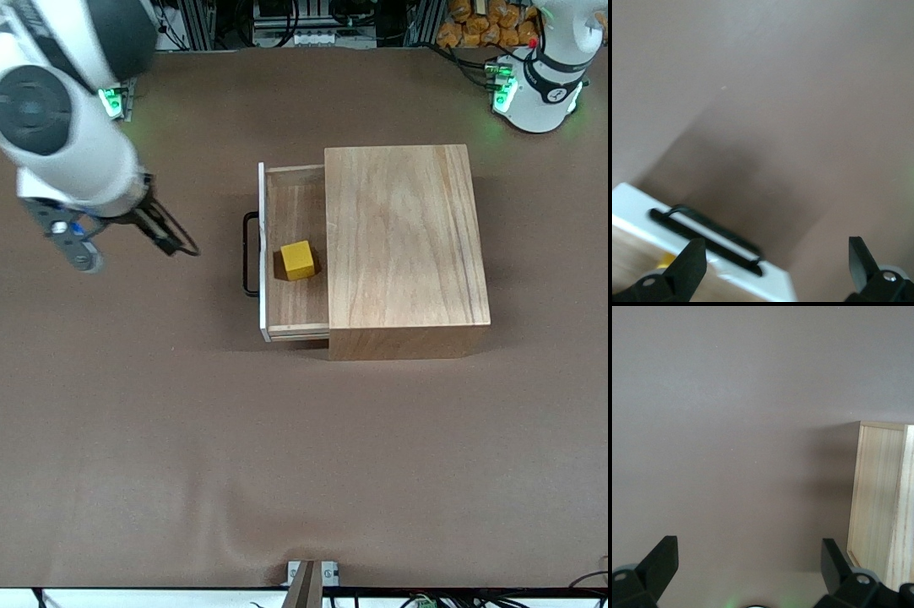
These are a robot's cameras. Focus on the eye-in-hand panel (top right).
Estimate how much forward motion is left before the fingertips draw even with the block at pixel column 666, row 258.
16.5 cm or so.
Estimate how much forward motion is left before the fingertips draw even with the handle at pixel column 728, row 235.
19.9 cm or so.
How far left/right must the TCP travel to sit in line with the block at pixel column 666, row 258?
From here, 16.6 cm to the left.
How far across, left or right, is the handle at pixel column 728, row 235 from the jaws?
Probably 8.7 cm to the left.
